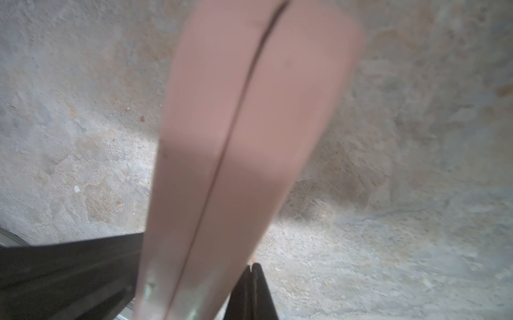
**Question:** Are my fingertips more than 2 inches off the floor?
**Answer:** No.

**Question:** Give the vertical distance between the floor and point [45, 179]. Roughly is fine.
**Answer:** 0 inches.

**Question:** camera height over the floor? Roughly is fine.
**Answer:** 4 inches.

